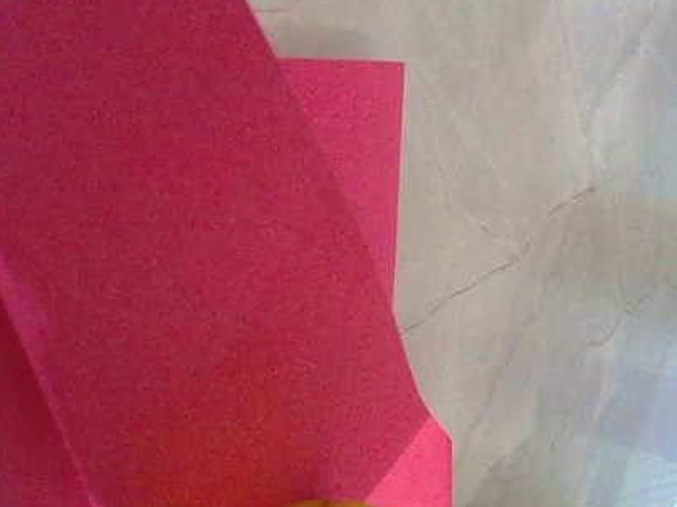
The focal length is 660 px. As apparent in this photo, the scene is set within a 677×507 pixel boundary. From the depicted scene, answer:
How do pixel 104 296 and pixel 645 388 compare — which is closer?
pixel 104 296

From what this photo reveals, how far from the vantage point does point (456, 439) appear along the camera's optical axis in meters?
0.14

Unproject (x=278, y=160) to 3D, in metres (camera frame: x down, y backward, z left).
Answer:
(-0.011, -0.078, 0.007)

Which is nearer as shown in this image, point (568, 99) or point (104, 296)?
point (104, 296)

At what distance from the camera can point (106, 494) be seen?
6.9 centimetres

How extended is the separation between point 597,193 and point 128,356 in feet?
0.46

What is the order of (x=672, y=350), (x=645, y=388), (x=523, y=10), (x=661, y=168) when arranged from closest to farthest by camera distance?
1. (x=523, y=10)
2. (x=661, y=168)
3. (x=645, y=388)
4. (x=672, y=350)

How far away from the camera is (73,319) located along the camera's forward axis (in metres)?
0.06

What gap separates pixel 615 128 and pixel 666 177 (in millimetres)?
53

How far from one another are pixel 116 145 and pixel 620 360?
192mm

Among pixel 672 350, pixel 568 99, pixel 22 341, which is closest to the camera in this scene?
pixel 22 341

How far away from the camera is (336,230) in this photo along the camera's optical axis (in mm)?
86

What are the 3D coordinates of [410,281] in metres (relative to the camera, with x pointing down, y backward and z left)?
(0.005, -0.115, -0.012)

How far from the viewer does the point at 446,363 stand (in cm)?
12.8

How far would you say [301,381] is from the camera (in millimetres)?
85

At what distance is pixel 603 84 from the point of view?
16.7cm

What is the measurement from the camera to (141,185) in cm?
6.6

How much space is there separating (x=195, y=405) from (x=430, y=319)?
0.191 ft

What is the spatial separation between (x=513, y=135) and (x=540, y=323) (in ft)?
0.16

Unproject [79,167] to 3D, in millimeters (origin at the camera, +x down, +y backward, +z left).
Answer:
(-8, -62, 24)

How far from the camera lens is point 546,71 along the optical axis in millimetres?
141

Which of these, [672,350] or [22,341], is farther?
[672,350]

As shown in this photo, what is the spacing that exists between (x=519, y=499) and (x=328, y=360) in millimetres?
104
